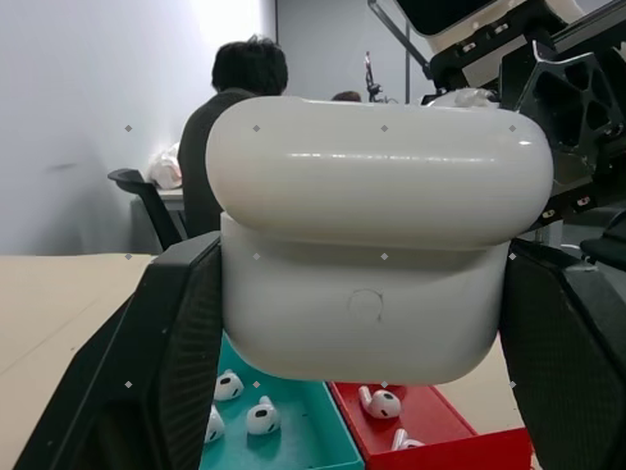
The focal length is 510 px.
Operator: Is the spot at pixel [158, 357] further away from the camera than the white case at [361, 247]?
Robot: no
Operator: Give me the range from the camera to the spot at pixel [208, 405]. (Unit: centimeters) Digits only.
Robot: 8.2
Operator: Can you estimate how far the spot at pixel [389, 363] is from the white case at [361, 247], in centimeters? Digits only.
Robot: 2.1
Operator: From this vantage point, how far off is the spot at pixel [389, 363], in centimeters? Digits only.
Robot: 8.8
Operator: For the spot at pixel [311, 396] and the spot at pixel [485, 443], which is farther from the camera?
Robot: spot at pixel [311, 396]
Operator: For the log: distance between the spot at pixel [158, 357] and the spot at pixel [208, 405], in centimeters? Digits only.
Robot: 2.3
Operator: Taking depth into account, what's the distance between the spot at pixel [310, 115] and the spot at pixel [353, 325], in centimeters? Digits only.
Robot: 3.6
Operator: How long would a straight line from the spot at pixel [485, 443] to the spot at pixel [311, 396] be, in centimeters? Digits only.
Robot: 12.3
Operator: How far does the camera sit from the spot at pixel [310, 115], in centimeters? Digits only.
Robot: 7.9
